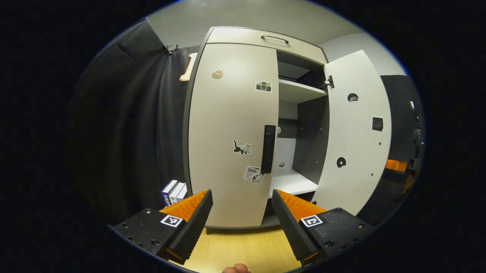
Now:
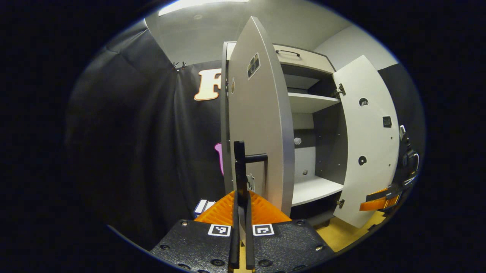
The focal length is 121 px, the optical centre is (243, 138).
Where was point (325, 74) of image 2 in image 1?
[316, 64]
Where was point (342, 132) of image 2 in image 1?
[325, 127]
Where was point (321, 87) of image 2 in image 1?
[311, 78]
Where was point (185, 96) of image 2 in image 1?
[172, 76]
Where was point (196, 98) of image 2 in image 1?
[181, 78]
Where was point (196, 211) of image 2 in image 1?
[164, 190]
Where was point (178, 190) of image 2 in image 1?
[155, 169]
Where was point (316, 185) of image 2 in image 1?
[291, 181]
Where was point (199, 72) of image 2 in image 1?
[190, 55]
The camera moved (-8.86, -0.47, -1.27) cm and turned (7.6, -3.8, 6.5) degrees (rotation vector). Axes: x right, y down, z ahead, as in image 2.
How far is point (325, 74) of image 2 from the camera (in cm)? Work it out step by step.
In image 1: (316, 64)
Lens distortion: too large to triangulate
Depth ≈ 40.4 cm
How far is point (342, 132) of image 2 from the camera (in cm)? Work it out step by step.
In image 1: (325, 127)
Lens distortion: too large to triangulate
Depth ≈ 41.3 cm
